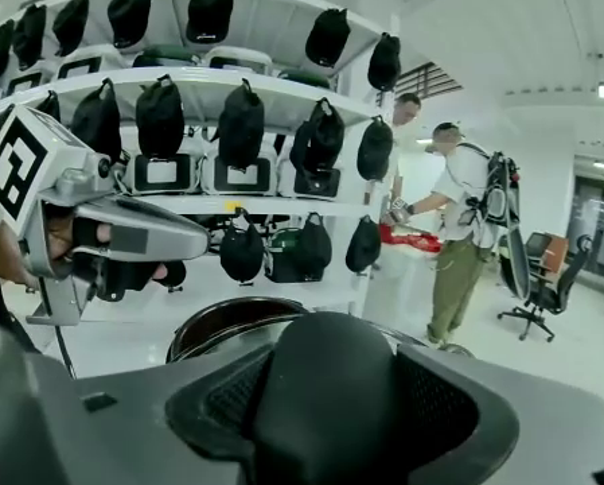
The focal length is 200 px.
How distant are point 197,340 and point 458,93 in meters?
4.353

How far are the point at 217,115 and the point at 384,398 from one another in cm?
124.8

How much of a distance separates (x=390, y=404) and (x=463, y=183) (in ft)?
3.773

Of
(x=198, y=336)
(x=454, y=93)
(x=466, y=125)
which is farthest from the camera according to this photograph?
(x=466, y=125)

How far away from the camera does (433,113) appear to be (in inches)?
129.21

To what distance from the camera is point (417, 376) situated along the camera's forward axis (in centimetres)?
7.3

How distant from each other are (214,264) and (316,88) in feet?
3.182

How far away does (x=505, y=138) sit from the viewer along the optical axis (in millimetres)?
2380

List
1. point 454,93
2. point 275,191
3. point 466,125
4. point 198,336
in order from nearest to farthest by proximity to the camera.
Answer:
point 198,336 → point 275,191 → point 454,93 → point 466,125

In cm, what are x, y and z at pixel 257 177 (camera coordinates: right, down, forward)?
(-19.5, -27.9, 85.9)

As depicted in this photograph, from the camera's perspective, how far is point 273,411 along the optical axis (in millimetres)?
75

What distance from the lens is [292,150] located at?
66.7 centimetres

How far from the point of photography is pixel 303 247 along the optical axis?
725 millimetres

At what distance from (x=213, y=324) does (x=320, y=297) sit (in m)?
0.644

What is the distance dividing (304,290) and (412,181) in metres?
4.398

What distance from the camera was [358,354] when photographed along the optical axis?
9.4cm

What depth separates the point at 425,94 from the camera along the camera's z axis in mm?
2981

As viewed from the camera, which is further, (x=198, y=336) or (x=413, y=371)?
(x=198, y=336)

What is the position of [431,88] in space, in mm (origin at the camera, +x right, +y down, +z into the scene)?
(2391, -3046, 2877)

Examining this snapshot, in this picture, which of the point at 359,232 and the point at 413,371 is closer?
the point at 413,371

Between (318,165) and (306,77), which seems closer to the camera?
(318,165)

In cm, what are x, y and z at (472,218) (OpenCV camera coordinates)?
(90.8, -13.0, 85.4)

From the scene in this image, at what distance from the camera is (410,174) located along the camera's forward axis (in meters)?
4.174
